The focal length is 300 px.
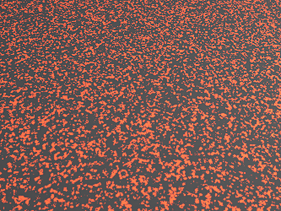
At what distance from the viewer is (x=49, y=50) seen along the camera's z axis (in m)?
0.39

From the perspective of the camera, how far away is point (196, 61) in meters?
0.38

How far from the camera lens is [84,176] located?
26.9cm

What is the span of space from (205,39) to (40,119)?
0.790ft

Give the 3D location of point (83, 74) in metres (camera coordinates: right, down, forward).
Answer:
(-0.067, -0.036, 0.361)

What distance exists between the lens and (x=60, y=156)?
283 millimetres

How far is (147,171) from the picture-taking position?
27.1cm

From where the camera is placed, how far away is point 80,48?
0.40 m

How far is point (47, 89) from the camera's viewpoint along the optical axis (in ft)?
1.12

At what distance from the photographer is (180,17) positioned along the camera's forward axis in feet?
1.48

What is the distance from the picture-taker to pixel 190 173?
269 mm

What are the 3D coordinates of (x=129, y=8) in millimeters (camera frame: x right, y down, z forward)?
(-16, -146, 463)

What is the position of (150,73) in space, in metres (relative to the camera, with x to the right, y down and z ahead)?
(0.013, -0.038, 0.363)
